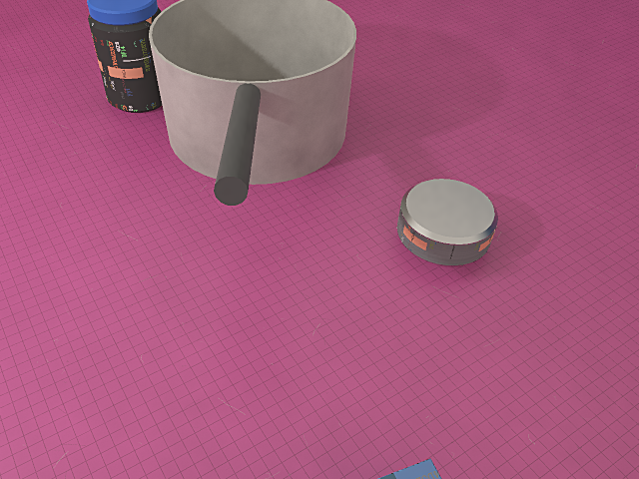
* **estimated depth of the jar at (126, 52):** 62.5 centimetres
* **distance camera to the pot at (254, 53):** 71.0 centimetres
* **the surface at (312, 14) distance from the pot at (254, 53):** 8.8 centimetres
* **camera proximity the can at (446, 222) vs the surface at (609, 14):** the can at (446, 222)
* **the surface at (238, 188)-the surface at (112, 241) closer to camera:** the surface at (238, 188)
* **the surface at (95, 366) range from camera:** 44.9 centimetres
